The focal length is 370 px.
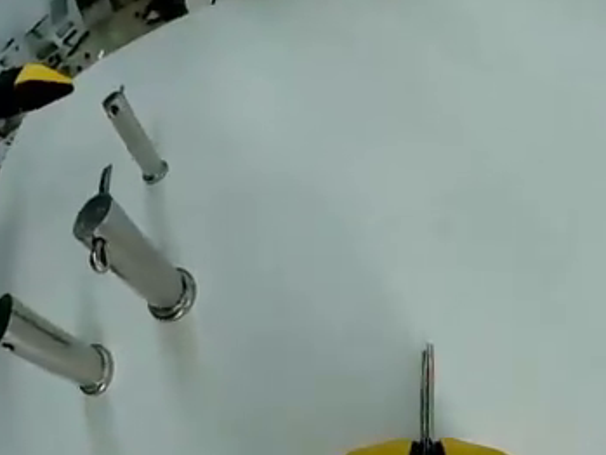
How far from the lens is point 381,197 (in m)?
0.179

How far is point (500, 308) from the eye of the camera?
0.436 ft

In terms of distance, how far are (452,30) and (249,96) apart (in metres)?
0.195

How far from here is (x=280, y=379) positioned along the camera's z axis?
136mm

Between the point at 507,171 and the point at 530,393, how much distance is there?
120 mm

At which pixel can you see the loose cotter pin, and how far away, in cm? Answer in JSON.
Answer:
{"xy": [428, 384], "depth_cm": 12.1}

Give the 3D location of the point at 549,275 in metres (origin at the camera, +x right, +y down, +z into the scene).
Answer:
(0.109, 0.019, 0.136)

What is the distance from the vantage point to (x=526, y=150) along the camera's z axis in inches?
7.21

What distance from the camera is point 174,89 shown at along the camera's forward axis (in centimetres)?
30.1

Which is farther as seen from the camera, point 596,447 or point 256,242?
point 256,242

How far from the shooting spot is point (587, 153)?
0.175 m

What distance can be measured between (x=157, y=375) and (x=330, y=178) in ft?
0.426

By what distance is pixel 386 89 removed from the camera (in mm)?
237

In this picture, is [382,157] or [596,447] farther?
[382,157]

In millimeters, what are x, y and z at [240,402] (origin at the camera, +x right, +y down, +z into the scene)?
(-28, 67, 134)

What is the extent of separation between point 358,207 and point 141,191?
0.142 metres

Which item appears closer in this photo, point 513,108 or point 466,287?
point 466,287

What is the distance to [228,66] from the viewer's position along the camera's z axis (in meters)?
0.304
